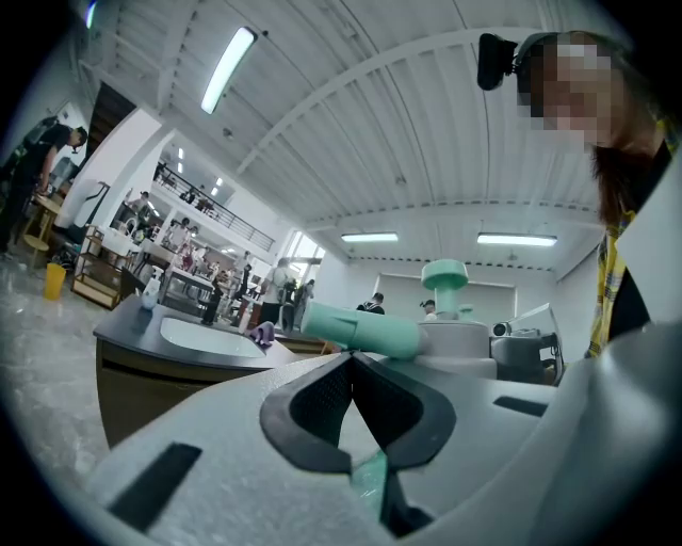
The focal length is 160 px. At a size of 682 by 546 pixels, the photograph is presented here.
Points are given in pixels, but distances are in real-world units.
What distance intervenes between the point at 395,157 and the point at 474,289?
3.400 m

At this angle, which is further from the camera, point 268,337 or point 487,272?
point 487,272

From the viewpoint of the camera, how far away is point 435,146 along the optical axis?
1.345m

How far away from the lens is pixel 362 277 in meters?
4.788

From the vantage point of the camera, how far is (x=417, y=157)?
1546 mm

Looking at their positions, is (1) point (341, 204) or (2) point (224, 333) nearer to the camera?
(2) point (224, 333)

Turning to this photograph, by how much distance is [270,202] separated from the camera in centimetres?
298.5

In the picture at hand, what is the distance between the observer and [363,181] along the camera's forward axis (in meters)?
2.198

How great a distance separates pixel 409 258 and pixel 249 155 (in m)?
4.046

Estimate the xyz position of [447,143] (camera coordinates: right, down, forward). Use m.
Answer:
(1.054, -1.347, 1.251)

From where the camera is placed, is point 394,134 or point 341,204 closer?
point 394,134

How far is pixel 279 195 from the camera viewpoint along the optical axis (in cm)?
309.9

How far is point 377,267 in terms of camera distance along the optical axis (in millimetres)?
4632

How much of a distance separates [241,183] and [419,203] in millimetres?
3162

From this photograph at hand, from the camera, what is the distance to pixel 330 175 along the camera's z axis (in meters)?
2.256

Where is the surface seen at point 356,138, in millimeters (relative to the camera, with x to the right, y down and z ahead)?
(121, -1565, 1560)

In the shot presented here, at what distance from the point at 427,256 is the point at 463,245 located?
957mm

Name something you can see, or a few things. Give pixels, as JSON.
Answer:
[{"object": "bottle", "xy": [370, 475]}, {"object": "mint nozzle", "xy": [357, 325]}]
